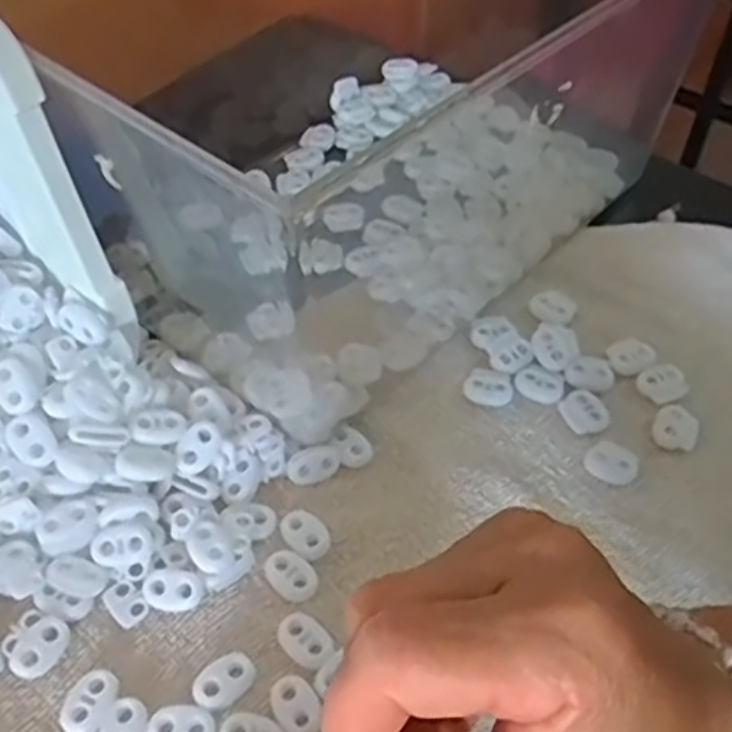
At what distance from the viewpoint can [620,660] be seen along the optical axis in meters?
0.179

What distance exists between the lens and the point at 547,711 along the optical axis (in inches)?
7.06

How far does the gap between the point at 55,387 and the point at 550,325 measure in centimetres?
21.6

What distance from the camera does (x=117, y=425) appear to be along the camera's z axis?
0.336m

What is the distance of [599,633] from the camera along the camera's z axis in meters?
0.179

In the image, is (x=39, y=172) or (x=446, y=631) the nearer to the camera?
(x=446, y=631)

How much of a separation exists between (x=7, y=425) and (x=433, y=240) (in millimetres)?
216

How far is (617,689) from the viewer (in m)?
0.180

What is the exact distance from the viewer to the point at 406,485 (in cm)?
35.3

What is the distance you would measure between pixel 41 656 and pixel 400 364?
0.186 m

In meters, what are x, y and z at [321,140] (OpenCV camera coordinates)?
(-0.026, -0.132, 0.500)

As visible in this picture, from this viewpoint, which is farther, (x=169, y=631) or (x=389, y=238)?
(x=389, y=238)

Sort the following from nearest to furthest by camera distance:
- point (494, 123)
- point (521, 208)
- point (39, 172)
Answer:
point (39, 172), point (521, 208), point (494, 123)

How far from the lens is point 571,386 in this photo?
0.385 metres

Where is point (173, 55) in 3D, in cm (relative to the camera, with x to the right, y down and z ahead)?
(-15.1, -24.5, 68.1)

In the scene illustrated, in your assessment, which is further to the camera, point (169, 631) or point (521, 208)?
point (521, 208)

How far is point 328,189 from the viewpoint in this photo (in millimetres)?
471

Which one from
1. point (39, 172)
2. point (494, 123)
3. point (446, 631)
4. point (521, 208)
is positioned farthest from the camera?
point (494, 123)

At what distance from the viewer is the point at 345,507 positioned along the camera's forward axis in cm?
34.8

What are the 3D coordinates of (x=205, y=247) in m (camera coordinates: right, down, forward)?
(-0.069, -0.051, 0.371)

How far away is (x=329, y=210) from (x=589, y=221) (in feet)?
0.467

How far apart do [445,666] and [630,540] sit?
0.184 meters

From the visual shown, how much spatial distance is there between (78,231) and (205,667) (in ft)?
0.556
